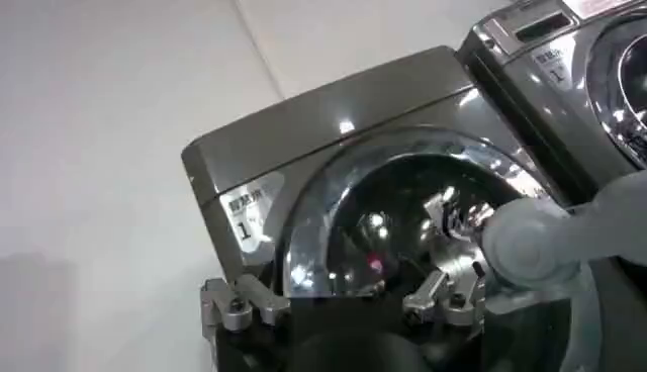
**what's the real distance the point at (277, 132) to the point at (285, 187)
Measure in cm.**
about 11.9 centimeters

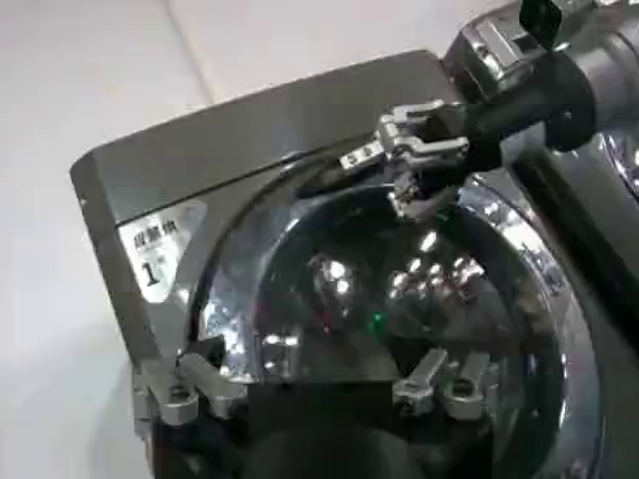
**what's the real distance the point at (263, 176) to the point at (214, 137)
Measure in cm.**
about 10.0 centimeters

